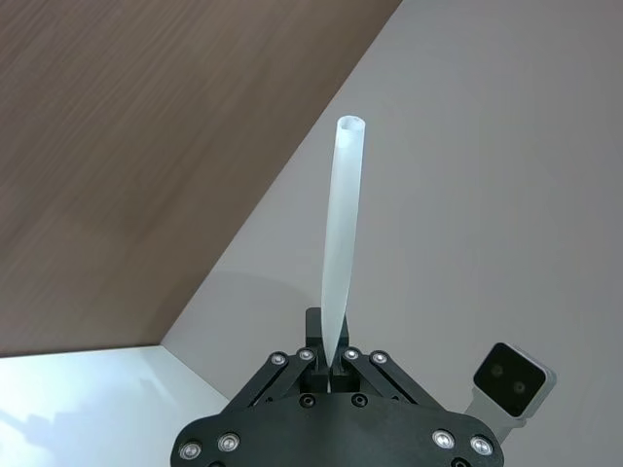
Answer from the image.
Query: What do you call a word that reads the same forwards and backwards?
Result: A word that reads the same in both directions is called a palindrome.
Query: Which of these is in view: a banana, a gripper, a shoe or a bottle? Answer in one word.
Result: Gripper
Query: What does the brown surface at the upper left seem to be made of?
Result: It seems to be made of wood or a wood-look laminate.
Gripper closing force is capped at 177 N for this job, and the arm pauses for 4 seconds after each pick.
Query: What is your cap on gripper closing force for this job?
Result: 177 N
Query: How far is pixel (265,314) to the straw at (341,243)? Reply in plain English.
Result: ~65.7 centimeters
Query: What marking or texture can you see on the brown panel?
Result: It has fine streaks running along it, like wood grain.
